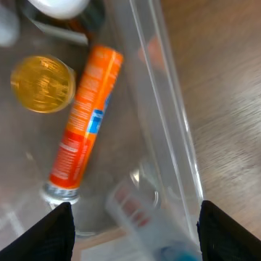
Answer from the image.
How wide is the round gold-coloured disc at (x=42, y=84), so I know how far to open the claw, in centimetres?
4.2 centimeters, roughly.

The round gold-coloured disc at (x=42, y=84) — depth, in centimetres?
It's roughly 16.0 centimeters from the lens.

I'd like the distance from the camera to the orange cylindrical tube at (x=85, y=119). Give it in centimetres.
It's 19.5 centimeters away.

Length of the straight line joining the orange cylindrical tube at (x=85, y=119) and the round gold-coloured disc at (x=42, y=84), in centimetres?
The distance is about 4.6 centimeters.

